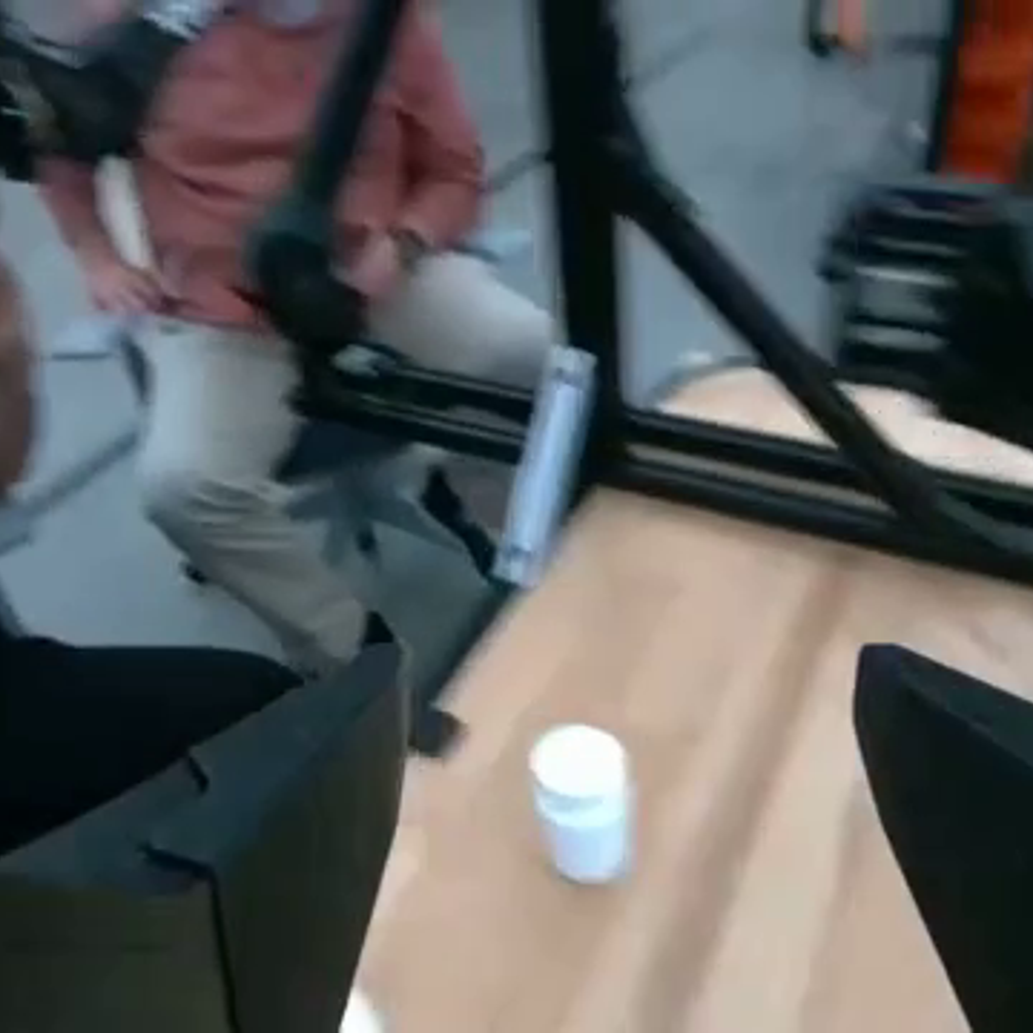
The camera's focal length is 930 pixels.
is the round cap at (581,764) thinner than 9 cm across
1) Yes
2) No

1

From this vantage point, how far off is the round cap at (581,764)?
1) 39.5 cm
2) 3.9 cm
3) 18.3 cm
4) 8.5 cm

1

